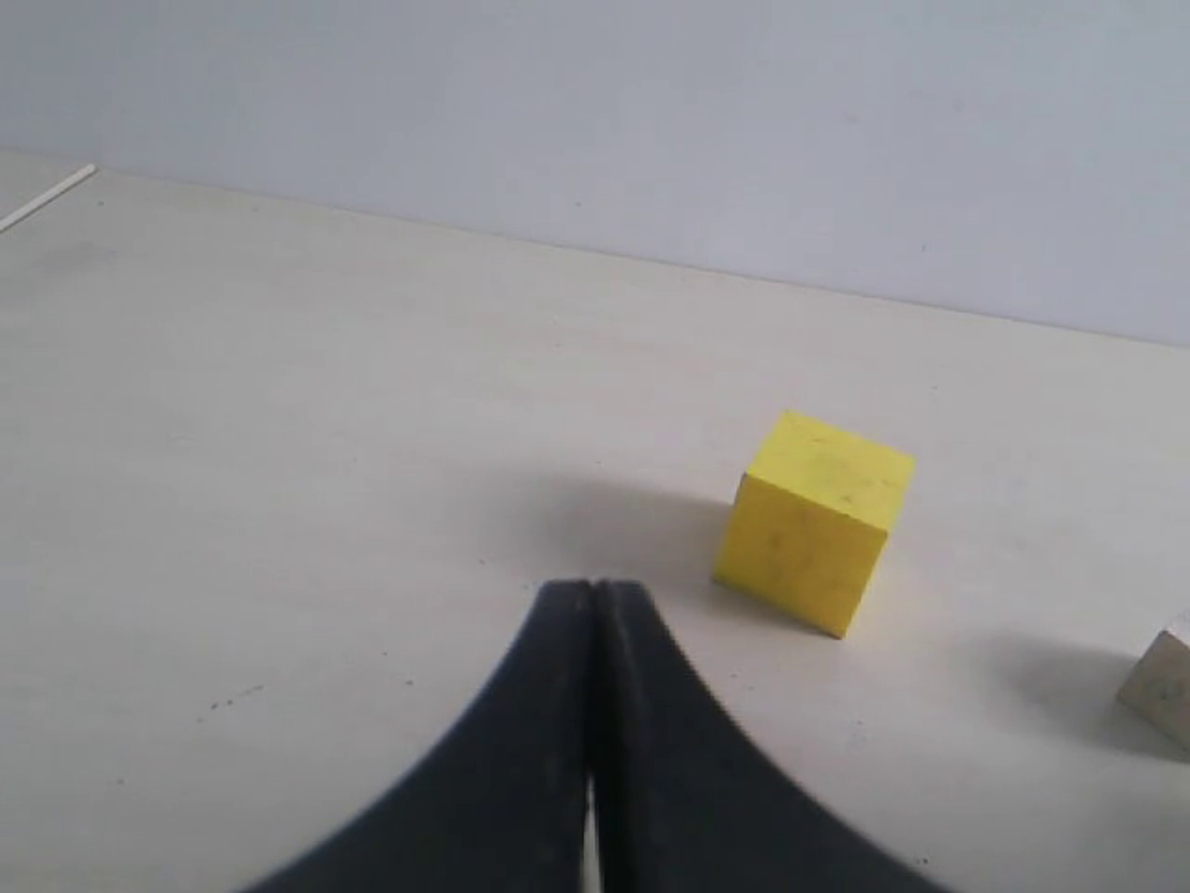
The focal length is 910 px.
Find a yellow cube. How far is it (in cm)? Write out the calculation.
Position in the image: (820, 497)
Opposite edges: (773, 602), (849, 432)
Apparent size = sqrt((849 - 773)^2 + (602 - 432)^2) = 186 px
Actual size: about 8.0 cm
Distance from the camera = focal length * actual size / apparent size = 910 * 8.0 / 186 = 39.1 cm
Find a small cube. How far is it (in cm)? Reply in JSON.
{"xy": [1155, 689], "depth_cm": 36.9}
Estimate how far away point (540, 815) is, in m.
0.067
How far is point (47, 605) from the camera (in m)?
0.338
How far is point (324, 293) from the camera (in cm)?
56.5
